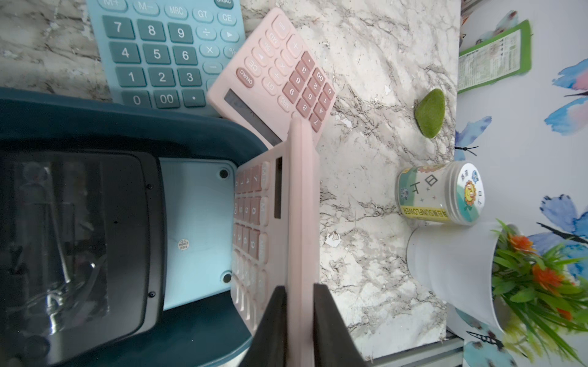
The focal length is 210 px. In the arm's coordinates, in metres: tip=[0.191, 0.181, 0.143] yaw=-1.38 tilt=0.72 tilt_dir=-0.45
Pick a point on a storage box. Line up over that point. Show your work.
Storage box: pixel (95, 124)
Where the gripper would land: (296, 299)
Offset right in the picture ~ -0.101 m
Offset up in the picture ~ 0.087 m
Picture right, in the arm's axes = (cos(yaw), sin(yaw)) = (cos(-1.38), sin(-1.38)) = (0.190, -0.982)
Picture up, in the arm's axes = (-sin(yaw), cos(yaw)) = (0.982, 0.190)
Move = offset right * picture right + offset up * picture up = -0.101 * (0.190, -0.982) + 0.087 * (0.982, 0.190) = (0.066, 0.116) m
Goal = tip + move = (0.191, 0.181) + (0.066, 0.116) = (0.257, 0.297) m
Distance to move = sqrt(0.066**2 + 0.116**2) = 0.133 m
Lined up before moving (within 0.02 m)? 0.133 >= 0.02, so no
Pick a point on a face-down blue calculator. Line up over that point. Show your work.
Face-down blue calculator: pixel (196, 222)
Where the gripper would land: (296, 299)
Offset right in the picture ~ -0.040 m
Offset up in the picture ~ 0.026 m
Picture right, in the arm's axes = (cos(yaw), sin(yaw)) = (cos(-1.38), sin(-1.38)) = (0.190, -0.982)
Picture up, in the arm's axes = (-sin(yaw), cos(yaw)) = (0.982, 0.190)
Move = offset right * picture right + offset up * picture up = -0.040 * (0.190, -0.982) + 0.026 * (0.982, 0.190) = (0.018, 0.044) m
Goal = tip + move = (0.191, 0.181) + (0.018, 0.044) = (0.209, 0.225) m
Distance to move = sqrt(0.018**2 + 0.044**2) = 0.048 m
Lined up before moving (within 0.02 m)? 0.048 >= 0.02, so no
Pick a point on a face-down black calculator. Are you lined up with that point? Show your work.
Face-down black calculator: pixel (80, 237)
Where the gripper would land: (296, 299)
Offset right in the picture ~ -0.102 m
Offset up in the picture ~ 0.023 m
Picture right, in the arm's axes = (cos(yaw), sin(yaw)) = (cos(-1.38), sin(-1.38)) = (0.190, -0.982)
Picture up, in the arm's axes = (-sin(yaw), cos(yaw)) = (0.982, 0.190)
Move = offset right * picture right + offset up * picture up = -0.102 * (0.190, -0.982) + 0.023 * (0.982, 0.190) = (0.003, 0.105) m
Goal = tip + move = (0.191, 0.181) + (0.003, 0.105) = (0.194, 0.286) m
Distance to move = sqrt(0.003**2 + 0.105**2) = 0.105 m
Lined up (within 0.02 m)? 0.105 >= 0.02, so no
